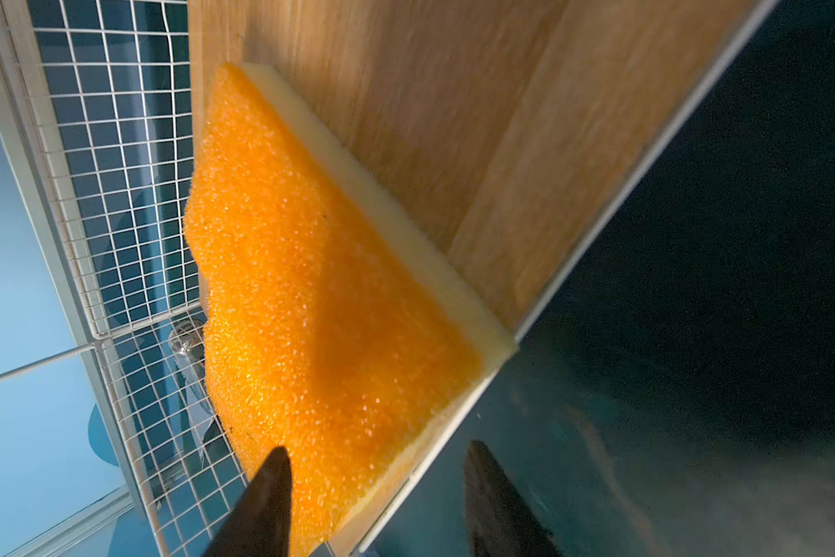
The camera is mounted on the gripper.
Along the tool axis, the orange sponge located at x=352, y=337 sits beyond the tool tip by 0.7 in.
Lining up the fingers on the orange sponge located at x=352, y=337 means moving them 0.1 in left and 0.8 in up.
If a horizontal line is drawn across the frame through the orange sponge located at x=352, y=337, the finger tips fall below it.
